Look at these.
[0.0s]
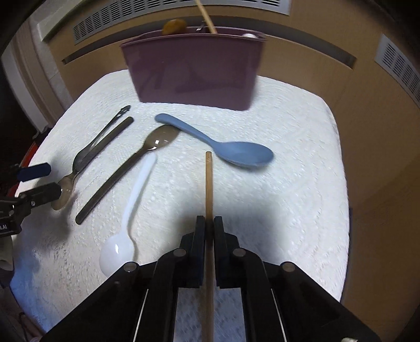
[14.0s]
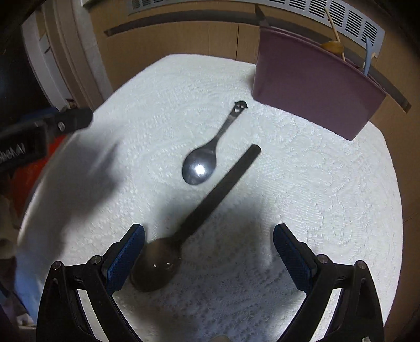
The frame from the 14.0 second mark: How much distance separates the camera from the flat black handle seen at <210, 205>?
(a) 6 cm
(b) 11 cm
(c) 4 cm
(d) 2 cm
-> b
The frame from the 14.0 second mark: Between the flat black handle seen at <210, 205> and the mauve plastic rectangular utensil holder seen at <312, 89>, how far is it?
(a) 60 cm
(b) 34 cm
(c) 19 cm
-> c
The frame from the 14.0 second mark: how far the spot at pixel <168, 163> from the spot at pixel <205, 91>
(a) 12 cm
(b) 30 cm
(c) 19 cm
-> a
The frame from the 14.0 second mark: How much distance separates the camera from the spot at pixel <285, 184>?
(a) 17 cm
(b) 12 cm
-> b
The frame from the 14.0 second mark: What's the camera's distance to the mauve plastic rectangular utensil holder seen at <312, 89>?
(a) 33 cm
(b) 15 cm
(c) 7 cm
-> b
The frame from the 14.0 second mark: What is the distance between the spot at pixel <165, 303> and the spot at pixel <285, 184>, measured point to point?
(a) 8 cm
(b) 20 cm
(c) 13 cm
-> c
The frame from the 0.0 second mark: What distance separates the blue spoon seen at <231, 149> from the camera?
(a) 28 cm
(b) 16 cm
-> b
